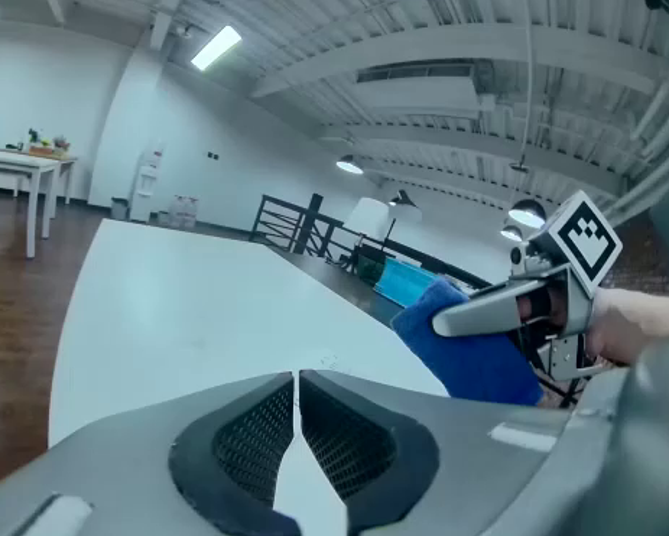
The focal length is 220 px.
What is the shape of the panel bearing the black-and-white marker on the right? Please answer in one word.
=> Square
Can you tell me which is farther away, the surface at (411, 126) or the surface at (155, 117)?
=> The surface at (411, 126).
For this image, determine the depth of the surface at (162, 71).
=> 1.76m.
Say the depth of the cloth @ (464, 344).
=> 0.18m.
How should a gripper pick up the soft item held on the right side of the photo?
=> The gripper should pinch a fold of the soft material and close firmly enough that it does not slip.
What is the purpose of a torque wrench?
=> A torque wrench is used to tighten a fastener to a specified torque.
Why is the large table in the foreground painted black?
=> The large table in the foreground is not black; its surface is white.
